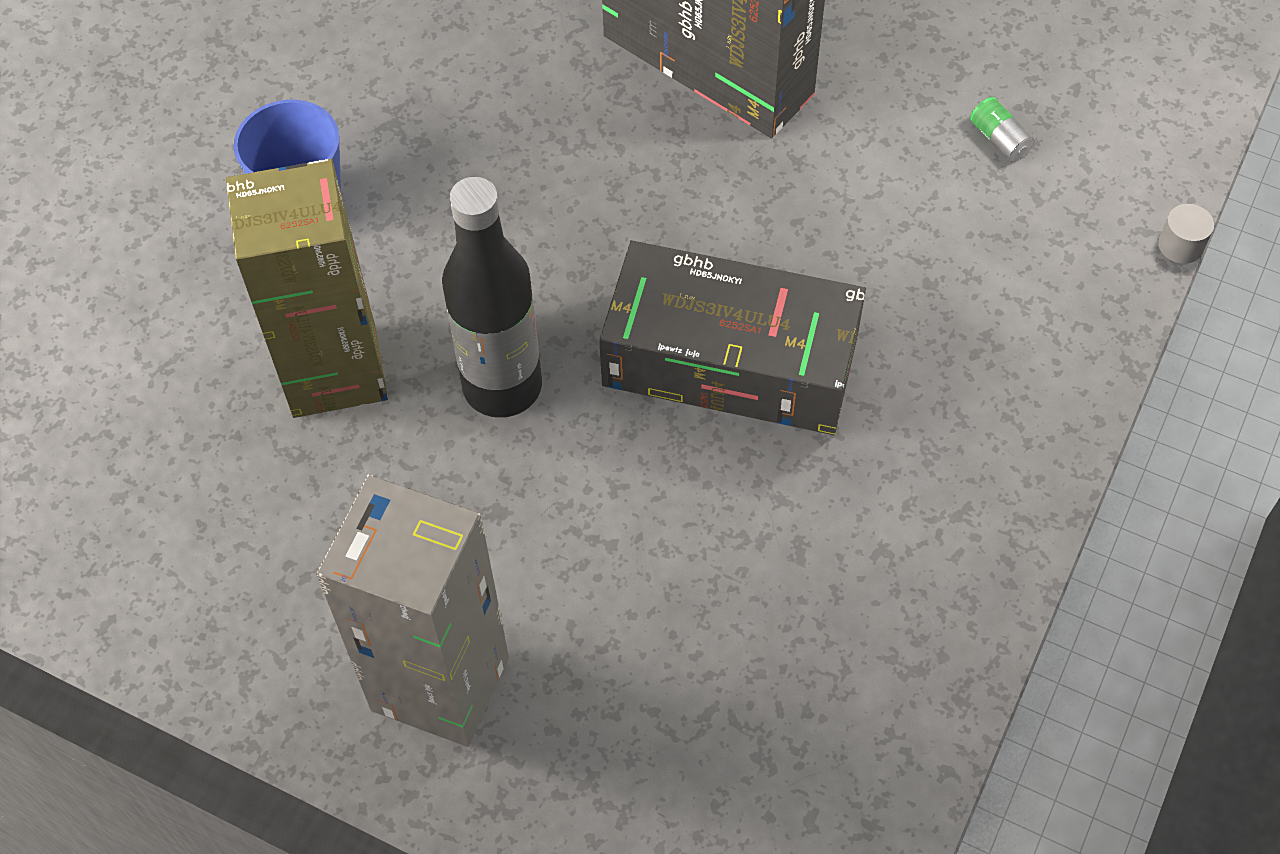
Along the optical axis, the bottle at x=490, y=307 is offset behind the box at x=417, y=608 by 0.6 feet.
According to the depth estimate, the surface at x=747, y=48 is 4.5 feet from the camera.
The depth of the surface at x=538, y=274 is 4.6 feet.
